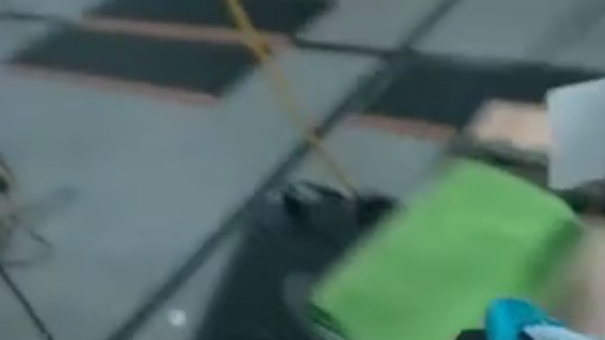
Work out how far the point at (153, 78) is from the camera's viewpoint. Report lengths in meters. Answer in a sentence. Measured from the camera, the point at (153, 78) is 3.270m away.
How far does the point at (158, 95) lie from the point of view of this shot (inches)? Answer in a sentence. The distance between the lens and the point at (158, 95) is 123.8in.
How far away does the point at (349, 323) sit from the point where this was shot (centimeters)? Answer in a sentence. The camera sees the point at (349, 323) at a depth of 53.7cm.
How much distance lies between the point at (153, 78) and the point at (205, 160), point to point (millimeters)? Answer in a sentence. distance from the point at (153, 78) to the point at (205, 160) is roughly 771mm
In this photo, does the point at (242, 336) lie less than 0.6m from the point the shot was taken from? No.
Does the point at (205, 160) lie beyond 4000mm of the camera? No.
